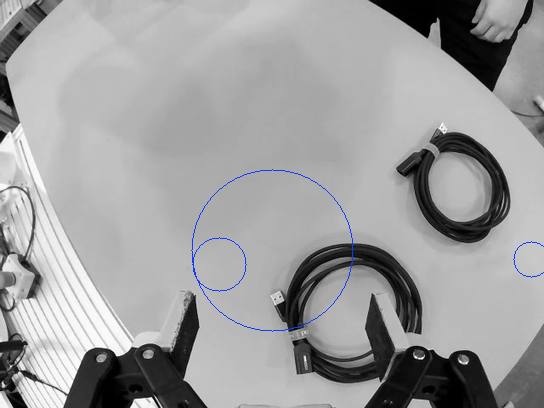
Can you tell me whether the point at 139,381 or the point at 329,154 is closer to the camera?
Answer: the point at 139,381
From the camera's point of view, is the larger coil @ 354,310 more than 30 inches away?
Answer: no
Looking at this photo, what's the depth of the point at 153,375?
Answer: 3.2 inches
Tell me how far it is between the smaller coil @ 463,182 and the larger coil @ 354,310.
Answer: 8.2 inches
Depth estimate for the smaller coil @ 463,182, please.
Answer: 13.1 inches
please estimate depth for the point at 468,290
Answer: 12.1 inches
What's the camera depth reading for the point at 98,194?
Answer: 15.6 inches
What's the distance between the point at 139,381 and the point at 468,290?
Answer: 14.1 inches
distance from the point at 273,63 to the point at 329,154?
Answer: 6.2 inches
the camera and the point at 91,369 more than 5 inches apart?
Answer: no
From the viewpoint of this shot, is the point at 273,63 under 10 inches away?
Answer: no
